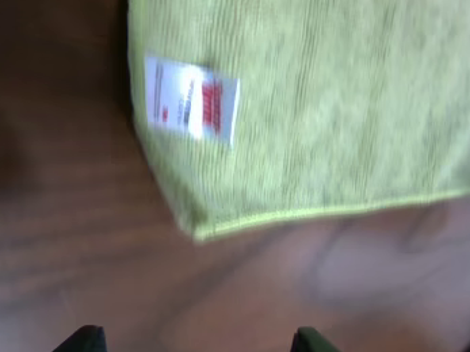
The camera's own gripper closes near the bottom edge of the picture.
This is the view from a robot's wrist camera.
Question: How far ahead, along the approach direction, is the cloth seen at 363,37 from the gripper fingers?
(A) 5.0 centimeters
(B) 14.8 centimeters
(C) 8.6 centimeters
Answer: B

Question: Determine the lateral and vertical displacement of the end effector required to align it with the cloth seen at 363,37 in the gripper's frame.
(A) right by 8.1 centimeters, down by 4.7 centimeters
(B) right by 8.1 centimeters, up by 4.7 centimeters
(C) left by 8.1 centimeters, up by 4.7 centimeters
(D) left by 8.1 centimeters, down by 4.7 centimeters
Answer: B

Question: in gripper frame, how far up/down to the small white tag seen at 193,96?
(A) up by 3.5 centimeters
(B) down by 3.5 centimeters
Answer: A

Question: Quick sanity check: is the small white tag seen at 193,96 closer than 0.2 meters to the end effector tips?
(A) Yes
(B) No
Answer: A

